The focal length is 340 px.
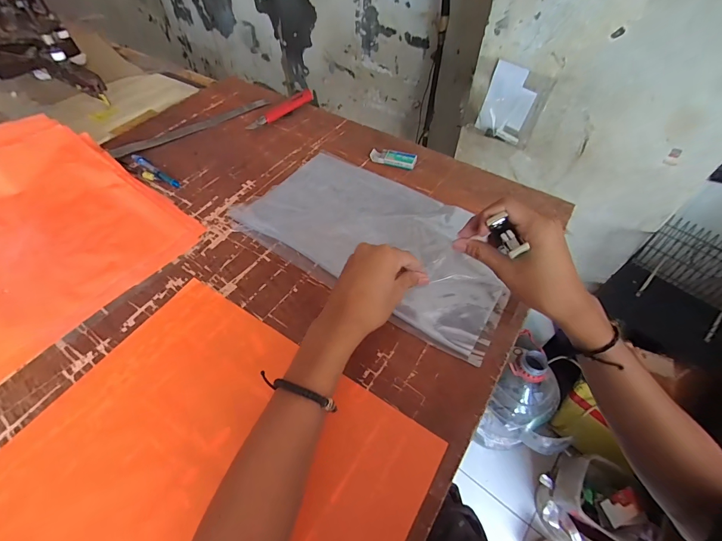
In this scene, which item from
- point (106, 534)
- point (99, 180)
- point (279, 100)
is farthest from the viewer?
point (279, 100)

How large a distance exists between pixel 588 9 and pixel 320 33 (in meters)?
0.82

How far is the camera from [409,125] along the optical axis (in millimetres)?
1098

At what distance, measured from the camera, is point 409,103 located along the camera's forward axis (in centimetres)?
104.7

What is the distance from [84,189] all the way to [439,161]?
1.907ft

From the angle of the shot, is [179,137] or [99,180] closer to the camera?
[99,180]

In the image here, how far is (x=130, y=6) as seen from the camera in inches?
65.49

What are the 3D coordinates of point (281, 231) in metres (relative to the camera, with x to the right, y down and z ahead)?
(-0.114, -0.057, 0.497)

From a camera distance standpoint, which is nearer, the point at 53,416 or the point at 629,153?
the point at 53,416

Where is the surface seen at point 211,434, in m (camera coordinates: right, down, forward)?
(-0.147, 0.161, 0.338)

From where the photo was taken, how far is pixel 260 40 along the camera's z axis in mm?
1273

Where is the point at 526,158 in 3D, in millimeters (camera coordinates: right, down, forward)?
(352, -238, 731)

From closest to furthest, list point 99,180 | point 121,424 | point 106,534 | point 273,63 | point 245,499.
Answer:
point 245,499 → point 106,534 → point 121,424 → point 99,180 → point 273,63

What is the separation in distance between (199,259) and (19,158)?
0.39m

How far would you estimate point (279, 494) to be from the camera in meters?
0.23

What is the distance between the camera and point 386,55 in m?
1.00

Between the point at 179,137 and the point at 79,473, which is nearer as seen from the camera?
the point at 79,473

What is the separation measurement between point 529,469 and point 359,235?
39.56 inches

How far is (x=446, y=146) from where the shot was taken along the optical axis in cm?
102.8

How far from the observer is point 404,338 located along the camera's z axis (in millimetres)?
402

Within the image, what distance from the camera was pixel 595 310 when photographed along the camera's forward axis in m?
0.32

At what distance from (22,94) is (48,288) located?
2.152 feet

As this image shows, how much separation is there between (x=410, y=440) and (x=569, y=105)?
62.7 cm
